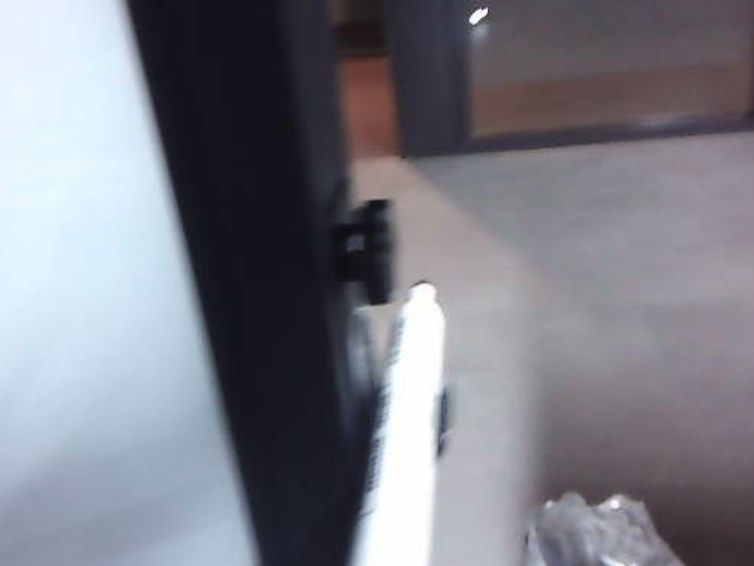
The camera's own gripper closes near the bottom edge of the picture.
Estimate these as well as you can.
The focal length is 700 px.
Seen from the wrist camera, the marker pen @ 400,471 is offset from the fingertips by three centimetres right.
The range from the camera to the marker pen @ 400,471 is sixteen centimetres.
